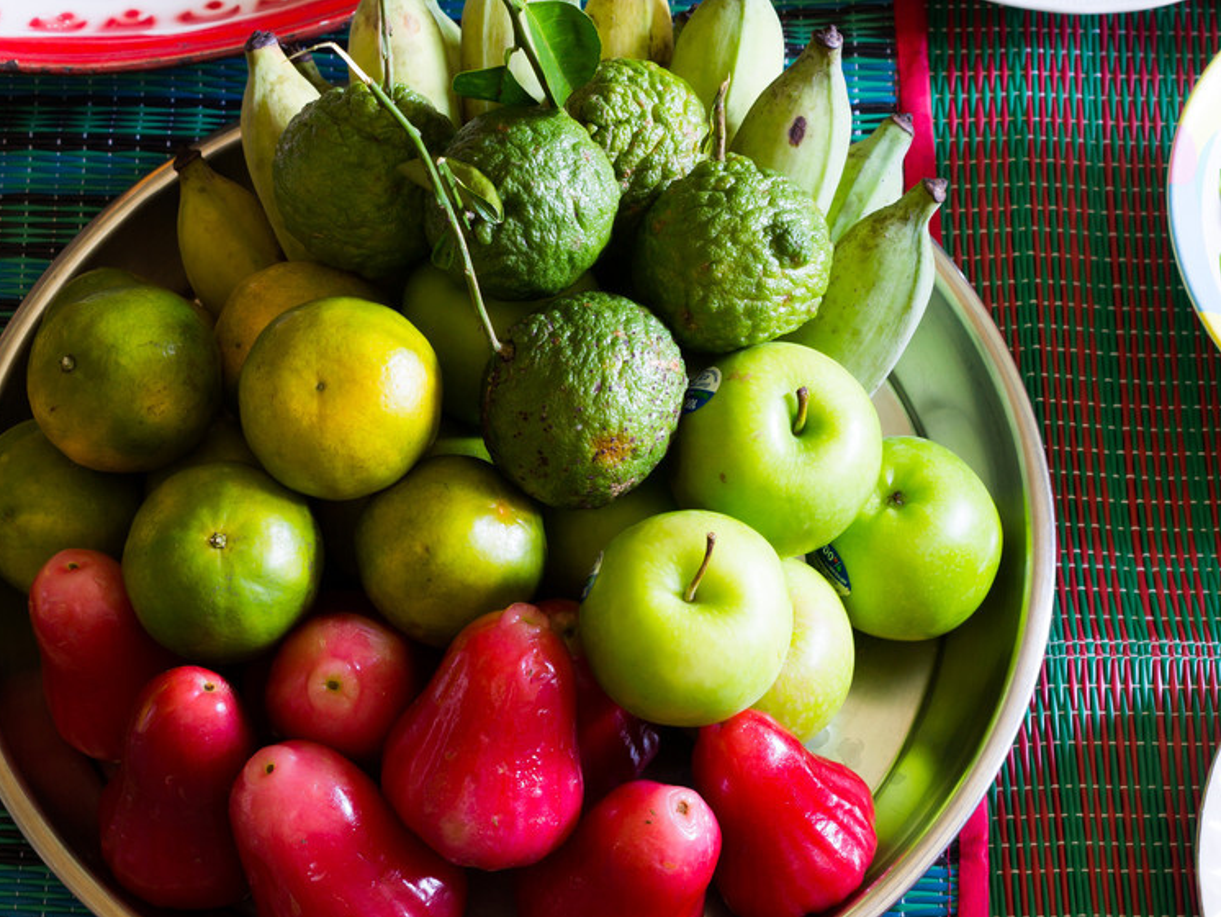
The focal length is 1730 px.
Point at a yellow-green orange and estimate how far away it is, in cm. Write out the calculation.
Location: (339, 398)
Edge pixels: (259, 460), (419, 334)
Size in the image = sqrt((419 - 259)^2 + (460 - 334)^2) = 204 px
Physical size ≈ 6.4 cm
Distance = focal length * physical size / size in the image = 1730 * 6.4 / 204 = 54.3 cm
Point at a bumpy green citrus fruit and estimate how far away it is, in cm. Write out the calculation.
Location: (583, 400)
Edge pixels: (529, 493), (637, 305)
Size in the image = sqrt((637 - 529)^2 + (493 - 305)^2) = 217 px
Physical size ≈ 6.9 cm
Distance = focal length * physical size / size in the image = 1730 * 6.9 / 217 = 55.0 cm
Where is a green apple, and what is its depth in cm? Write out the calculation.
Location: (779, 446)
Edge pixels: (671, 449), (881, 446)
Size in the image = sqrt((881 - 671)^2 + (449 - 446)^2) = 210 px
Physical size ≈ 7.0 cm
Distance = focal length * physical size / size in the image = 1730 * 7.0 / 210 = 57.7 cm
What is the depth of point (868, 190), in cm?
64.8
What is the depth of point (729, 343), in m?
0.587
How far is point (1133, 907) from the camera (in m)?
0.671
